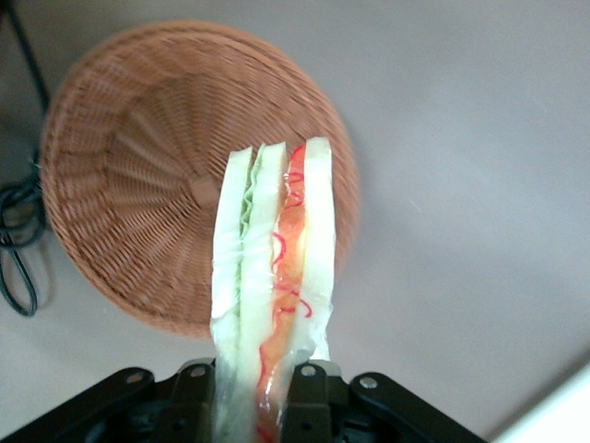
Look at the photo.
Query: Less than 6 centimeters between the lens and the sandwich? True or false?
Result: False.
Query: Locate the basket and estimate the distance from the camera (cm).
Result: (x=137, y=185), 37.1 centimeters
